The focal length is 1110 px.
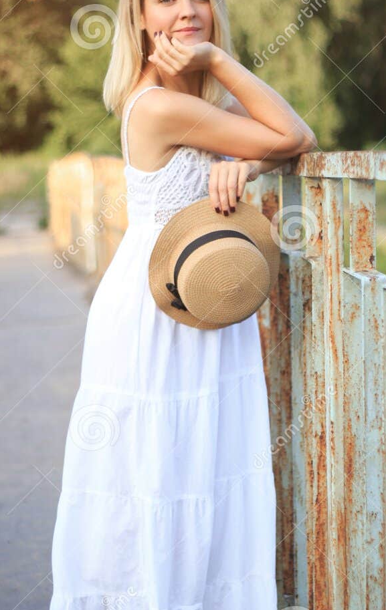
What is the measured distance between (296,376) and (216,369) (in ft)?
1.00

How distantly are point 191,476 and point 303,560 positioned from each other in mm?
455

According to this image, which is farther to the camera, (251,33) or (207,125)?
(251,33)

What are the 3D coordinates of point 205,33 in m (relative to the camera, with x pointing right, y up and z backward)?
(0.03, 0.66, -2.72)

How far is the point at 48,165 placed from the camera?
30.6 meters

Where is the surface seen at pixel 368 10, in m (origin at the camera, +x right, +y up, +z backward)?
(4.16, 7.00, -26.49)

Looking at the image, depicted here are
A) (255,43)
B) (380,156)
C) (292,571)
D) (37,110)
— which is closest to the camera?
(380,156)

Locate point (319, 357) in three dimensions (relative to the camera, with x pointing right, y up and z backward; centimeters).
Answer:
(30, -12, -258)

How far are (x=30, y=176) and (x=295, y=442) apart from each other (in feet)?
98.5

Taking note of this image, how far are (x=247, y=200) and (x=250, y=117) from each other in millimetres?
658

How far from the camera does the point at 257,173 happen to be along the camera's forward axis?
263 centimetres

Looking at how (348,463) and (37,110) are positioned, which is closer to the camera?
(348,463)

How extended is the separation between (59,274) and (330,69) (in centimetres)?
1392

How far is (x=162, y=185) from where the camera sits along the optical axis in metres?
2.63

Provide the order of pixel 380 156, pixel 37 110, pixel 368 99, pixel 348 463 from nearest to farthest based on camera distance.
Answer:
pixel 380 156, pixel 348 463, pixel 368 99, pixel 37 110

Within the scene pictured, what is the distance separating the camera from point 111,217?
32.9ft

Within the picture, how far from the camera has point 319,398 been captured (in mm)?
2585

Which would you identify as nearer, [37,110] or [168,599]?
[168,599]

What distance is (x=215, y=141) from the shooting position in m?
2.56

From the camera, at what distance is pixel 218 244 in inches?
95.8

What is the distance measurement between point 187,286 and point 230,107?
1.92ft

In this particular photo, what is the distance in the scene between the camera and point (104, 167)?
11.0m

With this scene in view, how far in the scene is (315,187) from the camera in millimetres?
2511
